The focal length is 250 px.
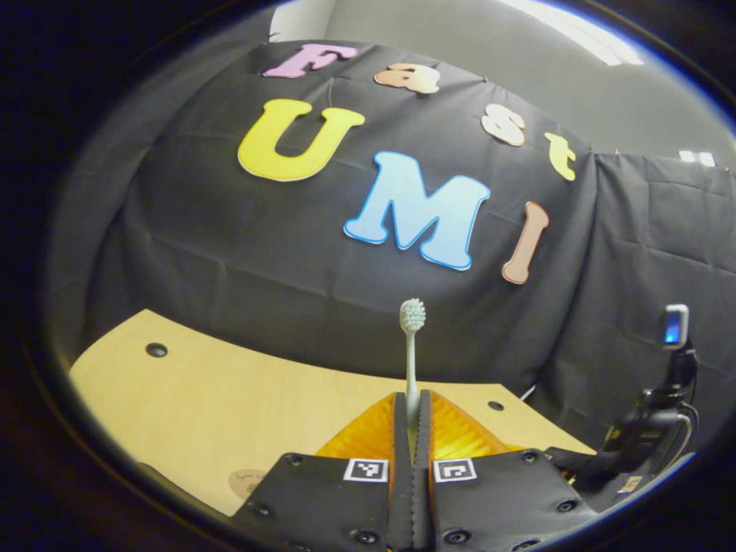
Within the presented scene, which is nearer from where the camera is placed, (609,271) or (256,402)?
(256,402)

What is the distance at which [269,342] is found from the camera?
2.329 feet

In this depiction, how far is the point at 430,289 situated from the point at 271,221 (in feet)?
1.780

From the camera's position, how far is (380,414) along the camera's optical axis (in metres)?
0.105

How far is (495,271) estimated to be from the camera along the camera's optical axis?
76.9 centimetres

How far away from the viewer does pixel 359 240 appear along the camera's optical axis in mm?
712

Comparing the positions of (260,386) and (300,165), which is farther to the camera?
(300,165)

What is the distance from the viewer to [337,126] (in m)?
0.685

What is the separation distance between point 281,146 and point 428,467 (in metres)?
0.878

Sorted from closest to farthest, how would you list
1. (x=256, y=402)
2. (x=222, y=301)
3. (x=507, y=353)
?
(x=256, y=402)
(x=222, y=301)
(x=507, y=353)

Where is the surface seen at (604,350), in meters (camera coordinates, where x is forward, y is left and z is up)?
(0.585, -0.916, -0.341)

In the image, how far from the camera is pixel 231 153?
63.3 centimetres

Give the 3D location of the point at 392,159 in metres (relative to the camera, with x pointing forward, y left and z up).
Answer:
(0.707, -0.063, 0.424)

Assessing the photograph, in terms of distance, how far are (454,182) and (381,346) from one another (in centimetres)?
66.1

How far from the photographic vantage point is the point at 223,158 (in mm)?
630

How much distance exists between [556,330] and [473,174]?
33.30 inches

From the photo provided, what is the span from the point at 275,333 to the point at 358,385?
307 millimetres

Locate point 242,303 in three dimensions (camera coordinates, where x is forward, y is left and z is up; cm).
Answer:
(68.0, 38.7, -8.9)

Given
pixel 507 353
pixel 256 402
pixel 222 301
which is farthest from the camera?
pixel 507 353

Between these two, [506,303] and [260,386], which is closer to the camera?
[260,386]

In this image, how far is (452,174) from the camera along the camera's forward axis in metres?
0.733

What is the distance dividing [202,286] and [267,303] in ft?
0.778

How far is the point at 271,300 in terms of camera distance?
27.34 inches
